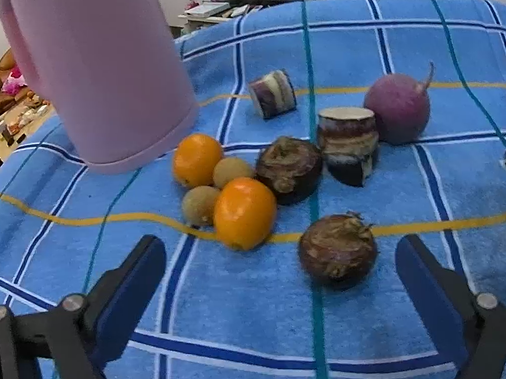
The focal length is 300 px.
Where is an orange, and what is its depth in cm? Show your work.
Position in the image: (245, 210)
Endpoints: (232, 247), (256, 180)
Size in pixels = sqrt((256 - 232)^2 + (247 - 180)^2) = 71 px
Real size: about 4.0 cm
Distance from the camera = focal length * real size / size in pixels = 300 * 4.0 / 71 = 16.9 cm
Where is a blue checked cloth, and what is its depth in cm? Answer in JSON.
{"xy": [243, 362], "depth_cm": 11.4}
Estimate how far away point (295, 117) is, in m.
0.259
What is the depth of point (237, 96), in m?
0.297
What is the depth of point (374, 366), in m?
0.107
